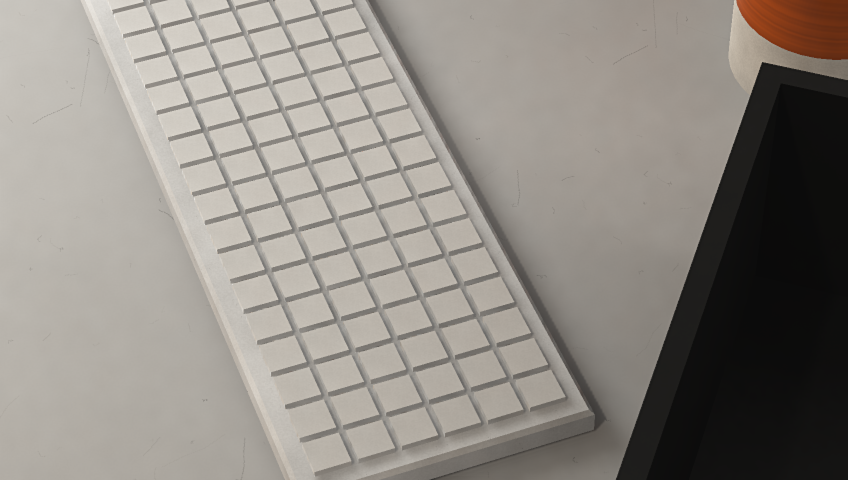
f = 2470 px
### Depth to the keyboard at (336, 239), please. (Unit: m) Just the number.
1.097

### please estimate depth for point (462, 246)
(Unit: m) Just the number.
1.093

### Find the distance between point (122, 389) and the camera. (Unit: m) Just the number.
1.060

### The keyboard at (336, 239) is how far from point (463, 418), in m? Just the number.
0.116

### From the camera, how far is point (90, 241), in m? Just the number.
1.120

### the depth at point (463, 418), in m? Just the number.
1.026

